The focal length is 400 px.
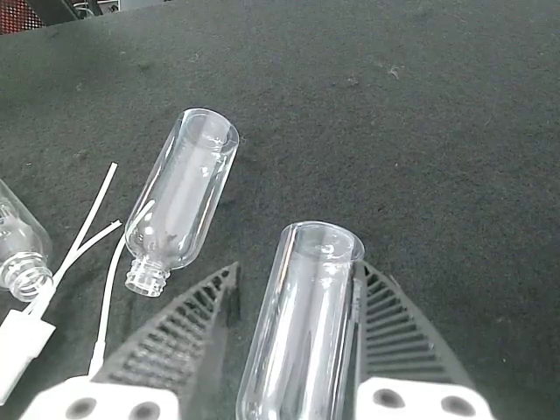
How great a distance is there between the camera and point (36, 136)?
29.3 cm

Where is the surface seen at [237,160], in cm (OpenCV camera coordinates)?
(-2.4, -2.8, 25.1)

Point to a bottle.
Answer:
(302, 325)

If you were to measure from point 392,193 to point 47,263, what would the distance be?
0.659 feet

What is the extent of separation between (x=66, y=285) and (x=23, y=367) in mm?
47

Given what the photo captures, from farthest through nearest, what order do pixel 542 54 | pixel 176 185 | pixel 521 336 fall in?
pixel 542 54, pixel 176 185, pixel 521 336

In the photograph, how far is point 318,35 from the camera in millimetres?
308

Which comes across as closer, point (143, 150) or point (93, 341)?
point (93, 341)

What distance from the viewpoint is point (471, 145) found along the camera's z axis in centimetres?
23.2

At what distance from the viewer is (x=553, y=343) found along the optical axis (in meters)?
0.171

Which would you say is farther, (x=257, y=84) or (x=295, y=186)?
(x=257, y=84)

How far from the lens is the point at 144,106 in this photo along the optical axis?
0.961 ft

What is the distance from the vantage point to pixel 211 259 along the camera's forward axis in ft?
0.708

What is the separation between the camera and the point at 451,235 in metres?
0.204

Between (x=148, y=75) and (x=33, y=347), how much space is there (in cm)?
21.0

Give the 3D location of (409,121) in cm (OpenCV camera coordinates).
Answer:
(8.4, -5.2, 24.8)

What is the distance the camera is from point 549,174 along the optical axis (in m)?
0.214

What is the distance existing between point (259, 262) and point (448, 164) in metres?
0.121
